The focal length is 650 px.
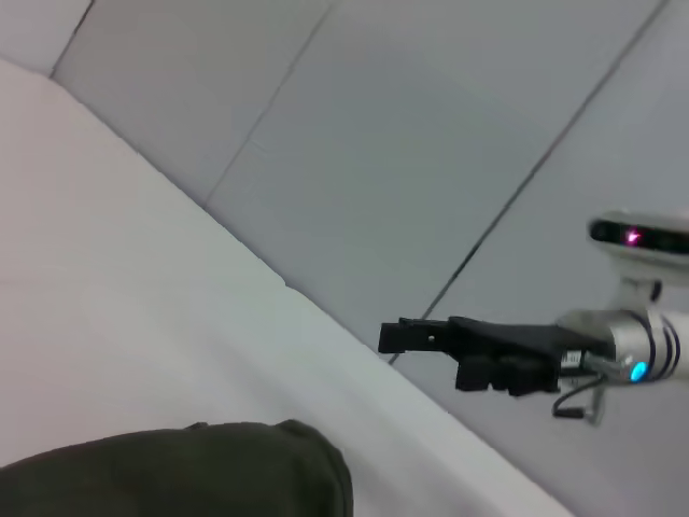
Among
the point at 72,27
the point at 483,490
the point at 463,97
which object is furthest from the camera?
the point at 72,27

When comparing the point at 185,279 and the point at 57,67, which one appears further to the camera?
the point at 57,67

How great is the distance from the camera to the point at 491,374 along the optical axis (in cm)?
46.5

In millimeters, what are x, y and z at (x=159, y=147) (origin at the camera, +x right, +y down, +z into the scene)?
(-271, -177, 1005)

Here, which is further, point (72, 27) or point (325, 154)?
point (72, 27)

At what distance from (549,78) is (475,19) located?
12.0 cm

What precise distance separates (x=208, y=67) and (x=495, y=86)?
421 mm

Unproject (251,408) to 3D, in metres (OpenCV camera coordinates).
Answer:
(-0.071, 0.121, 0.543)

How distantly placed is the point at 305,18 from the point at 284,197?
0.25 metres

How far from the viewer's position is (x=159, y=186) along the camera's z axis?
3.096 ft

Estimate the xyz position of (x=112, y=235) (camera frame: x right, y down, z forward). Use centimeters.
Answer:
(-23.5, -2.9, 69.0)

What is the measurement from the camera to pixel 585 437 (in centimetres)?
78.4

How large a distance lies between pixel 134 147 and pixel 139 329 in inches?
21.72

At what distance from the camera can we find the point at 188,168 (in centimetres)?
98.5

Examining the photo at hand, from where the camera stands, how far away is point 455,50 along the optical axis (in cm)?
83.1

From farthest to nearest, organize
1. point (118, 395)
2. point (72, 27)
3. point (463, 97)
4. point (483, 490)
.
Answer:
1. point (72, 27)
2. point (463, 97)
3. point (483, 490)
4. point (118, 395)

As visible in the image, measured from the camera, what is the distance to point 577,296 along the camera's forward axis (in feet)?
2.56

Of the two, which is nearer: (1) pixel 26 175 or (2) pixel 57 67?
(1) pixel 26 175

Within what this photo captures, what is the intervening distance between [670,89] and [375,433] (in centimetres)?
50.1

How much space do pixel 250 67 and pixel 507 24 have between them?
0.36 meters

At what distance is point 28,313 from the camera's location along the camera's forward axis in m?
0.47

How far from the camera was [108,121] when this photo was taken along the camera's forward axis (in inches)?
41.08

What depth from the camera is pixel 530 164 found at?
2.619 ft
